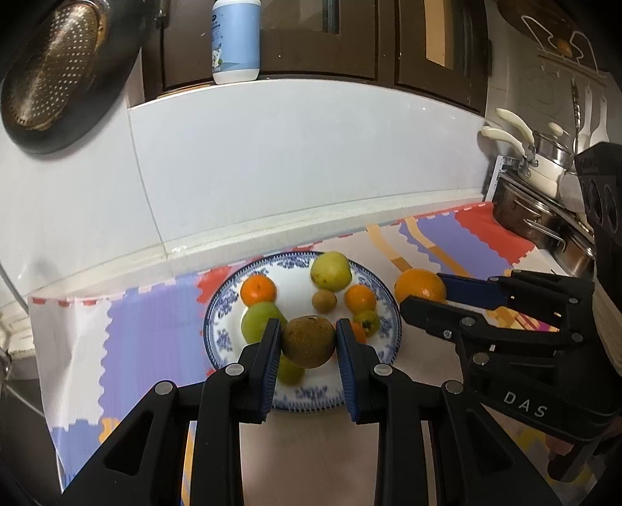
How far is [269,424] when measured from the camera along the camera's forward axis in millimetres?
171

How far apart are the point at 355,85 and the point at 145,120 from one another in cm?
25.9

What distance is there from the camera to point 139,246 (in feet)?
0.87

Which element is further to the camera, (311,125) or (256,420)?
(311,125)

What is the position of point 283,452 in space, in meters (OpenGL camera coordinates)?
(-0.020, -0.154, -0.150)

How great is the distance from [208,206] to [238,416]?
10.50 inches

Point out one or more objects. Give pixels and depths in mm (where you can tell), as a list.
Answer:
- small green fruit [290, 370]
- brown fruit [308, 341]: 102 mm

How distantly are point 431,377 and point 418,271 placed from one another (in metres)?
0.14

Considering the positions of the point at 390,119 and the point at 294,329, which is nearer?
the point at 294,329

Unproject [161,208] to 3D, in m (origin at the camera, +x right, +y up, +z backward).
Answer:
(-0.182, 0.069, -0.250)

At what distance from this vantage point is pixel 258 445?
0.506 ft

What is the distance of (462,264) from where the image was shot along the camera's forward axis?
333 mm

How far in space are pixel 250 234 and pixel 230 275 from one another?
0.06m

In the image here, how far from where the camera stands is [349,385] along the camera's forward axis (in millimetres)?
79

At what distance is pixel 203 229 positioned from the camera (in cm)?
29.2

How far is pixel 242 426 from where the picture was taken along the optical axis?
0.17 metres

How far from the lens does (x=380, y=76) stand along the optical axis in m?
0.30

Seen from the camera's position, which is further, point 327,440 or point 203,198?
point 203,198
